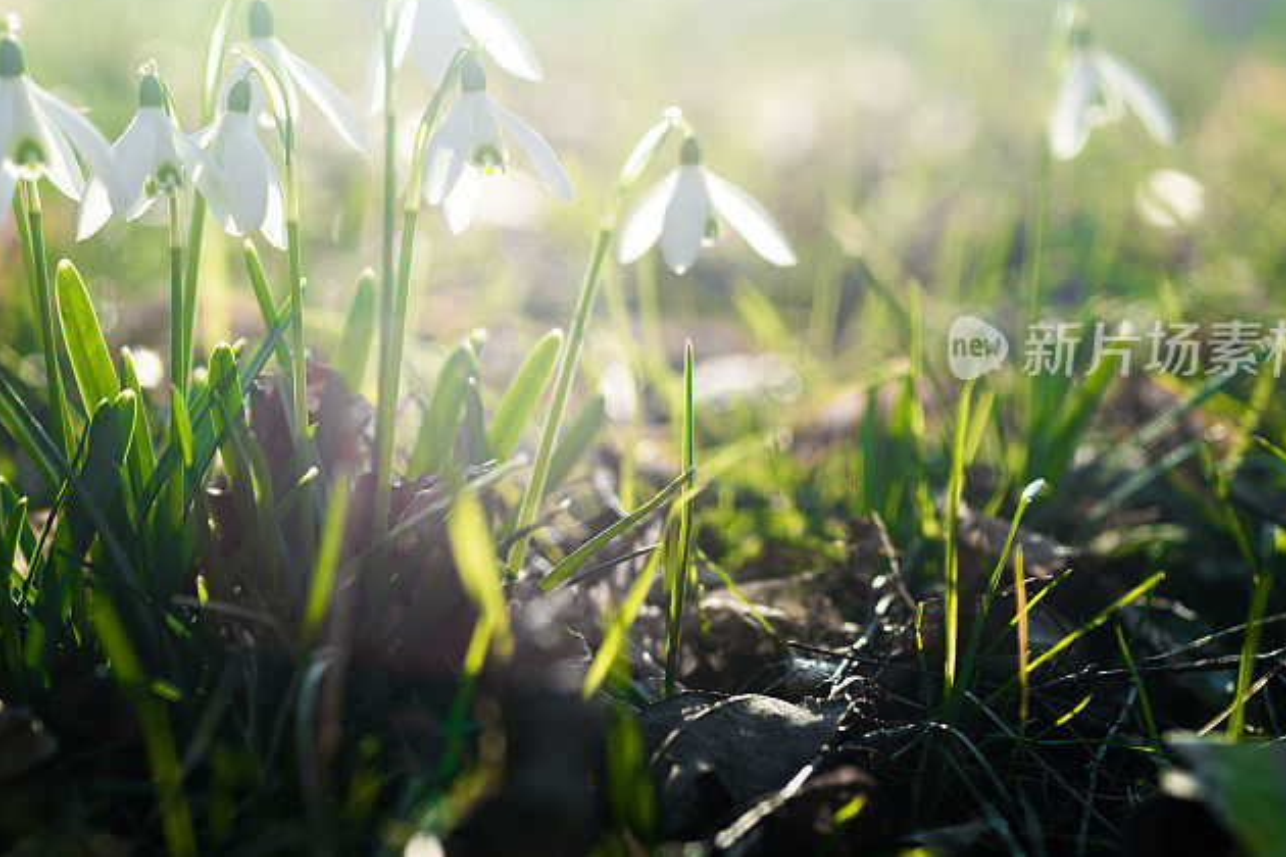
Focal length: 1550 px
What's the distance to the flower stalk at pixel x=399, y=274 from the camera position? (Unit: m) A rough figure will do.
0.28 m
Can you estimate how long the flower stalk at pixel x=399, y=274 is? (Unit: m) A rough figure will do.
0.09 m
